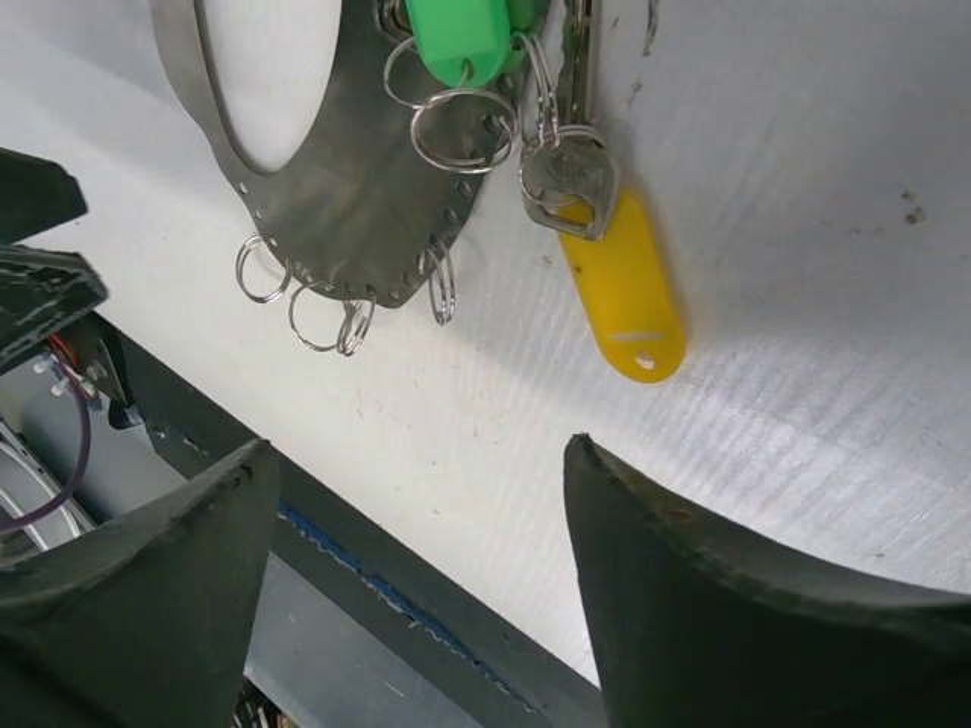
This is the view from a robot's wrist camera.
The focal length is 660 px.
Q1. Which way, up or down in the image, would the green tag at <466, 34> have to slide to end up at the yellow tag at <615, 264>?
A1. Down.

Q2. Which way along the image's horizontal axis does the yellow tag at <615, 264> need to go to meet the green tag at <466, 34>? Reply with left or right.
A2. Left.

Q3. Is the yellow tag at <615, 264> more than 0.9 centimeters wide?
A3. Yes.

